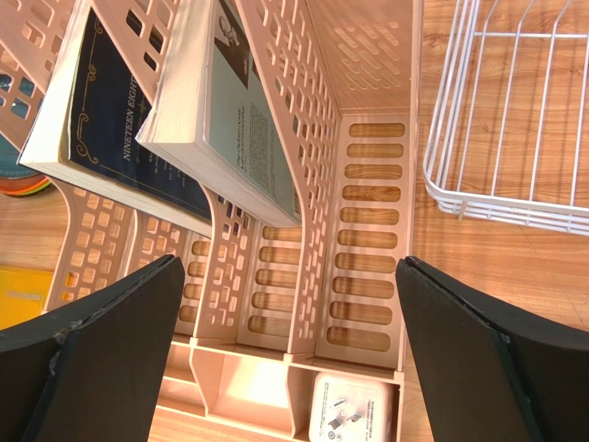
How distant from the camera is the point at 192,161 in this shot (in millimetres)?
261

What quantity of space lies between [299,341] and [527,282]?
0.206 metres

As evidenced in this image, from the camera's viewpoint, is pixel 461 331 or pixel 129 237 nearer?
pixel 461 331

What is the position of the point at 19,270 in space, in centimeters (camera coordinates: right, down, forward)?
(-34.4, 6.2, 48.5)

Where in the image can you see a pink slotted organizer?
(361, 185)

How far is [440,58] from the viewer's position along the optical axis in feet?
1.406

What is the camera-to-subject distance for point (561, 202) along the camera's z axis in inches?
13.94

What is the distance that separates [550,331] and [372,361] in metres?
0.301

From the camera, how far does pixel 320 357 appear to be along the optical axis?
36.7 cm

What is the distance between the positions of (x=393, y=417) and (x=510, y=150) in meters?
0.265

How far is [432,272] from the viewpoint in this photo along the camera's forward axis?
0.394 ft

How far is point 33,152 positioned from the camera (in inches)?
9.88

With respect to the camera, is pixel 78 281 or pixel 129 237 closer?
pixel 78 281

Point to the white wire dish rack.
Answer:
(545, 213)

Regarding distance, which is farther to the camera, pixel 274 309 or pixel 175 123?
pixel 274 309

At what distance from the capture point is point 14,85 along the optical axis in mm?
320

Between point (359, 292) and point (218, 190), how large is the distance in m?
0.166

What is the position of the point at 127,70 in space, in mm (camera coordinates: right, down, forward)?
(-129, -115, 300)

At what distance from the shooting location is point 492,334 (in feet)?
0.257
